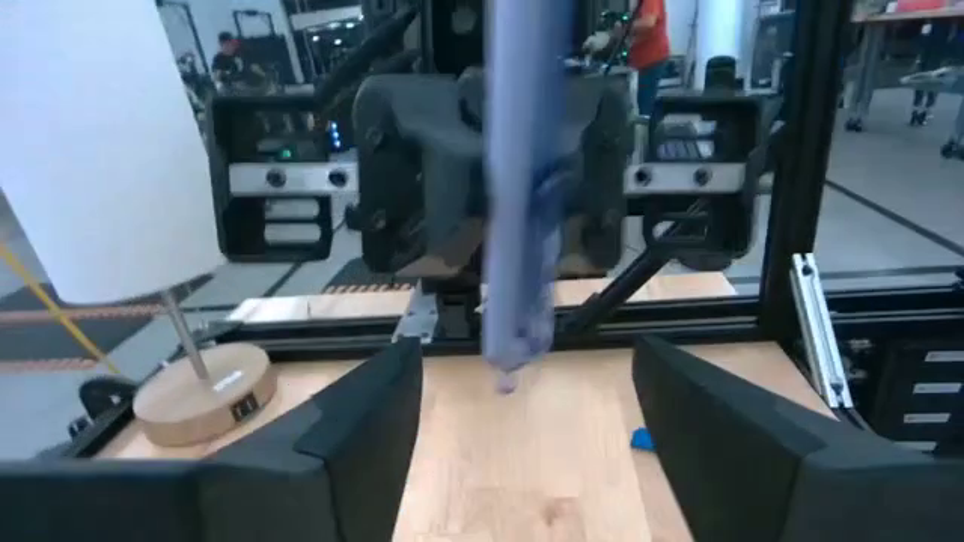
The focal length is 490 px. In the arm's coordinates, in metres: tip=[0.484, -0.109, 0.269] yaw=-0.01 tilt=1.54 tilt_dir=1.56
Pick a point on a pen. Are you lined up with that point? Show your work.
Pen: at (518, 196)
Spot straight below the gripper: below the picture
Gap right in the picture ~ 0.000 m
Gap up in the picture ~ -0.010 m (as if seen from straight overhead; perspective puts the point's pixel above the landing spot)
Picture right, in the arm's axes = (cos(yaw), sin(yaw)) = (cos(-0.01), sin(-0.01)) = (1.000, -0.010)
Picture up, in the arm's axes = (-sin(yaw), cos(yaw)) = (0.010, 1.000)
Move = gap right * picture right + gap up * picture up = 0.000 * (1.000, -0.010) + (-0.010) * (0.010, 1.000) = (0.000, -0.010) m
Target = tip + move = (0.484, -0.109) + (0.000, -0.010) = (0.484, -0.119) m
Distance to move = sqrt(0.000**2 + (-0.010)**2) = 0.010 m
Lined up (within 0.02 m)? 0.010 < 0.02, so yes
